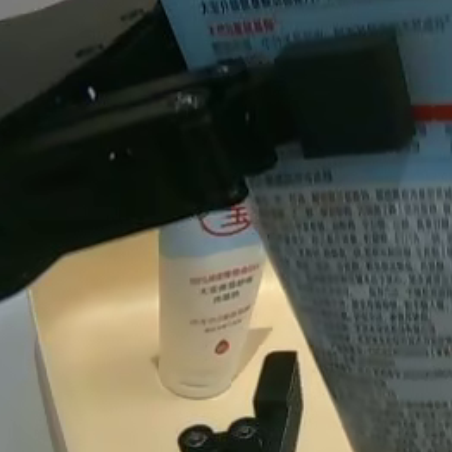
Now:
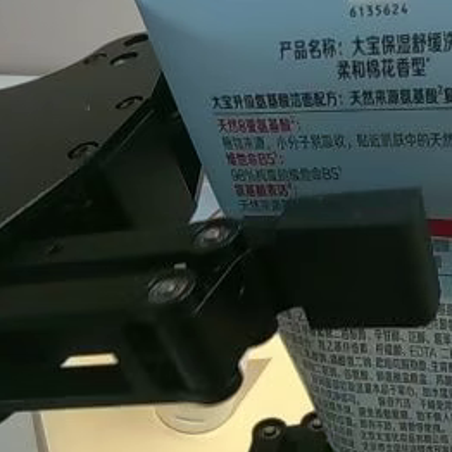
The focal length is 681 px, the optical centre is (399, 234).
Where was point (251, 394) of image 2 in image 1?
[253, 356]
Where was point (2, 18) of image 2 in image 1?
out of view
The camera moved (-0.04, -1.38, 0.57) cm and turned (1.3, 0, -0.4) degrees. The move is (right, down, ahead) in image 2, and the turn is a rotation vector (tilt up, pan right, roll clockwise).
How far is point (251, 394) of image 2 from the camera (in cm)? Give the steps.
Match in image 1: (253, 356)
Lens distortion: small
Corrected for the turn = (253, 356) rotated by (-1.3, 0, 0.4) degrees = (251, 371)
Shift in y = 371 - 394 = -23 px
Pixels from centre = 371 - 234 = 137 px
Depth = (focal length · move down - pixels from centre · move ahead) / shift = (681 · (-1.38) - 137 · 0.57) / (-23) = (-939.78 - 78.09) / (-23) = -1017.87 / (-23) = 44.3 cm
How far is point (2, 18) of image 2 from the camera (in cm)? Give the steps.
Match in image 1: out of view, so can't triangulate
Estimated depth ≈ 64.2 cm
